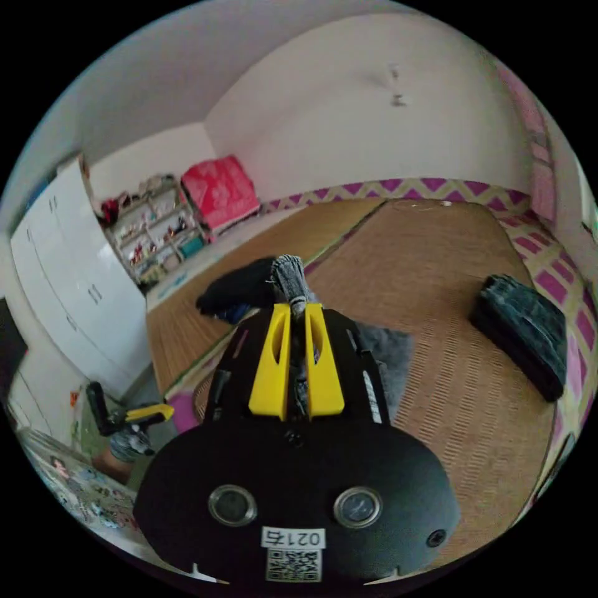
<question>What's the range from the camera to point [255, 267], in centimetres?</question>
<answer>Approx. 90.9 centimetres.</answer>
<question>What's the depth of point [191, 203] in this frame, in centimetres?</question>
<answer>Approx. 255.8 centimetres.</answer>
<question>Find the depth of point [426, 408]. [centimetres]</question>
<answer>Approx. 30.3 centimetres.</answer>
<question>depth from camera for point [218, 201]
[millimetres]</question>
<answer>Approx. 2668 millimetres.</answer>
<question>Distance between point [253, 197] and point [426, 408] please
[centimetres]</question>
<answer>Approx. 375.5 centimetres.</answer>
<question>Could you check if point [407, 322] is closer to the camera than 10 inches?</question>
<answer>No.</answer>
